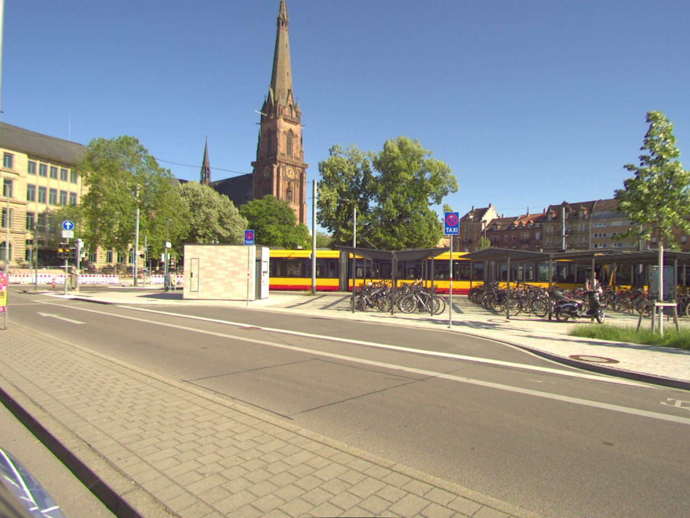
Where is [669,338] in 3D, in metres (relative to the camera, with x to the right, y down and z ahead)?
(7.64, 1.81, 9.92)

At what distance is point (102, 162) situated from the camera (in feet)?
202

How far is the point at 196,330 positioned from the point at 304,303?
447 inches

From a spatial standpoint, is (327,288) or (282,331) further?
(327,288)

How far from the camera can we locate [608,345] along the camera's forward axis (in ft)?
31.1

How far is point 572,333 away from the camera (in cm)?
1182

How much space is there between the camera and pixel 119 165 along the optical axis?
6108cm

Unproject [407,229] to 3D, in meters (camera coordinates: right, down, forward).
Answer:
(9.58, -4.37, 65.10)

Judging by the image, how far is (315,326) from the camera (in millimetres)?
12601

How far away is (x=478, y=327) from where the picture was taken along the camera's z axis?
12800 mm

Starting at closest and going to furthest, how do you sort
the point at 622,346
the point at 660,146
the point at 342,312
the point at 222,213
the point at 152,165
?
the point at 622,346, the point at 660,146, the point at 342,312, the point at 152,165, the point at 222,213

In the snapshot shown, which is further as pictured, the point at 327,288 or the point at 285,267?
the point at 285,267

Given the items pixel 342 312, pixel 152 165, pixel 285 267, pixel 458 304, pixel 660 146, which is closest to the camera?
pixel 660 146

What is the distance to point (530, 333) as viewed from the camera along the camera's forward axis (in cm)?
1179

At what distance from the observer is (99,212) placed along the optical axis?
214 feet

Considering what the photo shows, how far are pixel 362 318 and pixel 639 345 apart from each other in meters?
7.86

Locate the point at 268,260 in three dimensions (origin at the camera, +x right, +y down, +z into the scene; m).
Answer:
(-4.36, 0.08, 24.58)

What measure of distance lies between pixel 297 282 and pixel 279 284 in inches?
58.2

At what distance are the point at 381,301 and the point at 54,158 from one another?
78.8 meters

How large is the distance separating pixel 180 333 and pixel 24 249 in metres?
73.9

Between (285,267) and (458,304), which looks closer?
(458,304)

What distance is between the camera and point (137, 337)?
32.7 ft

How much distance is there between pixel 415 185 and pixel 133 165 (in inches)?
1629
